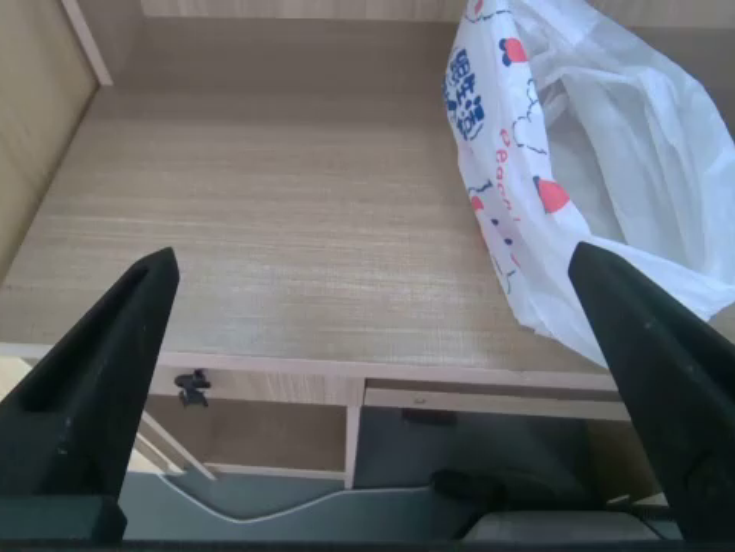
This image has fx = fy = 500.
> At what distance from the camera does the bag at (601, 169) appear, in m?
In this image, the depth of the bag at (601, 169) is roughly 0.452 m.
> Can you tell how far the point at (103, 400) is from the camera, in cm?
Along the camera's viewing axis, the point at (103, 400) is 8.4 cm out.
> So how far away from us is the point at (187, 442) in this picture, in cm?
From the viewpoint of this photo, the point at (187, 442) is 72.3 cm away.
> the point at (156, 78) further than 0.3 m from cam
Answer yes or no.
Yes.
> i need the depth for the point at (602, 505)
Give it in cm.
The range from the camera to the point at (602, 505) is 90.8 cm.
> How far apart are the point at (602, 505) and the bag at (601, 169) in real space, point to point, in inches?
Straight-line distance, the point at (602, 505) to the bag at (601, 169): 27.6 in.
